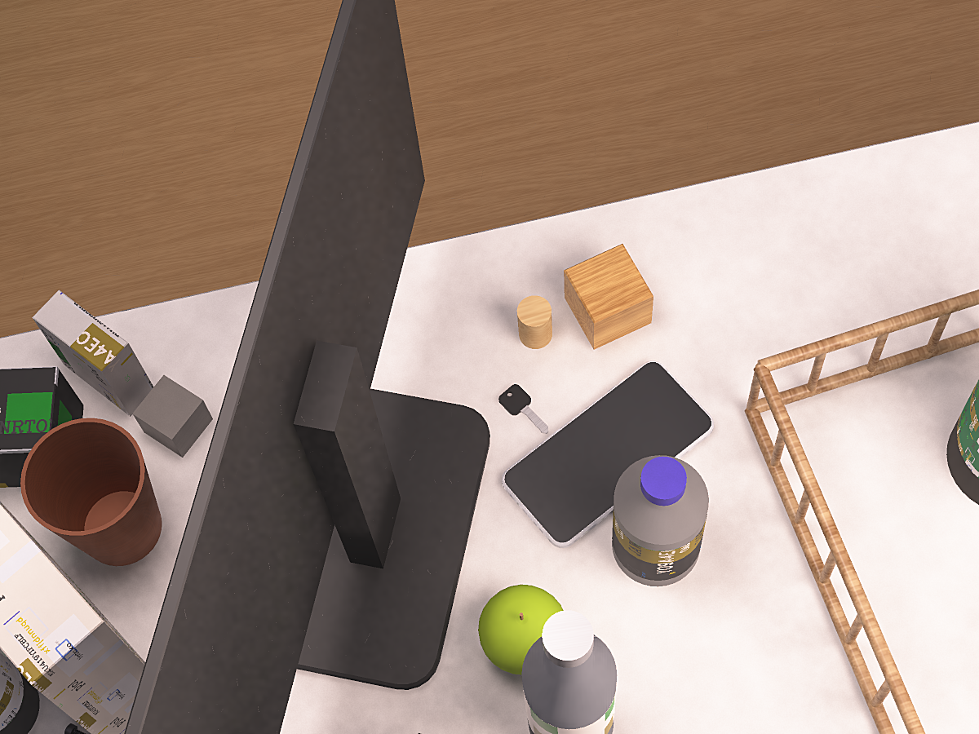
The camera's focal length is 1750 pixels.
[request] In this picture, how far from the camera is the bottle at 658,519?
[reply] Its depth is about 116 cm.
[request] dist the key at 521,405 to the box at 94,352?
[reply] I get 32 cm.
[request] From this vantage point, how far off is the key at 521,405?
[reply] 132 cm from the camera.
